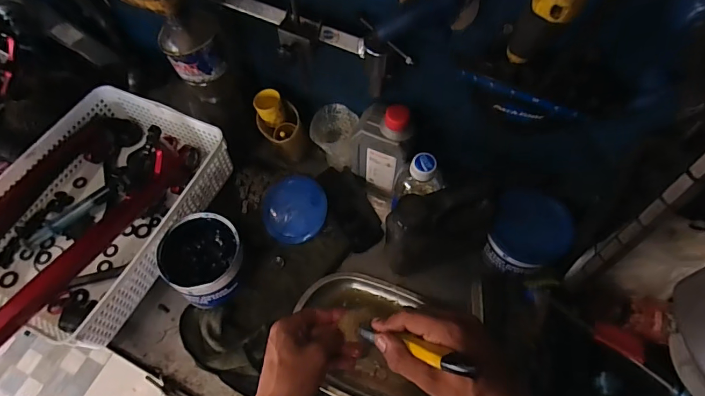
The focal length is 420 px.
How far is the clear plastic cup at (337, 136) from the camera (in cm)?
64.6
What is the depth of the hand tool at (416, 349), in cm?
40.1
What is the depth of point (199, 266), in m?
0.517
